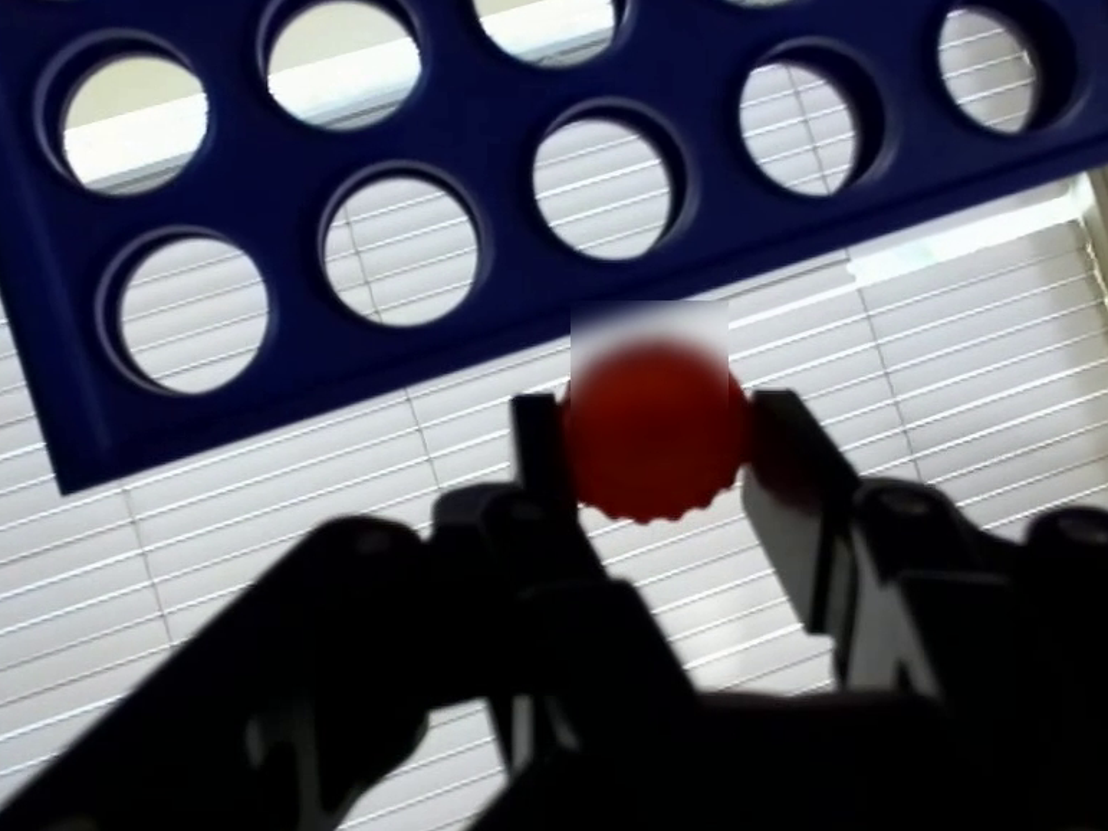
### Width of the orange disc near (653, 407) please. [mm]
27

